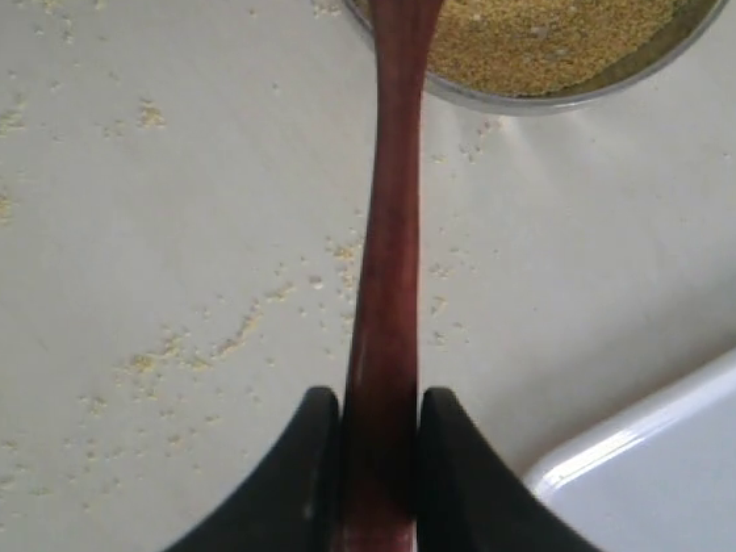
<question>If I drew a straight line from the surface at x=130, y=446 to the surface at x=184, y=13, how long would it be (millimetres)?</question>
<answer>roughly 176 millimetres</answer>
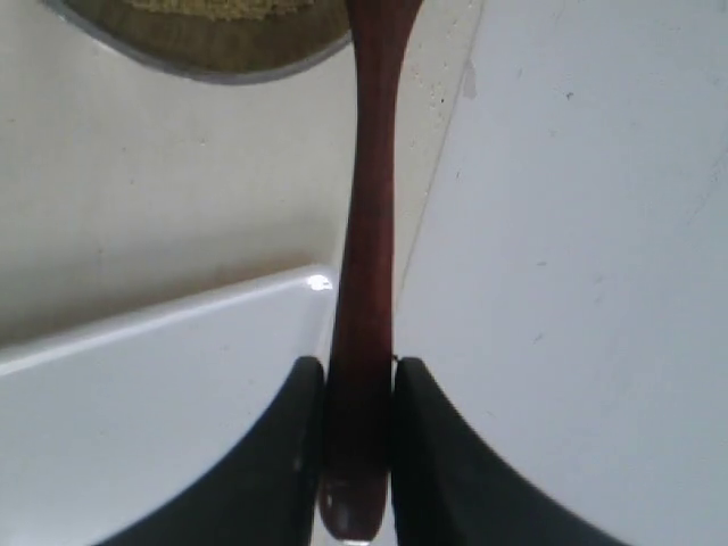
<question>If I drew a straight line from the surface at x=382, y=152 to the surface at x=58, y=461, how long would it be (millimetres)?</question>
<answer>roughly 225 millimetres</answer>
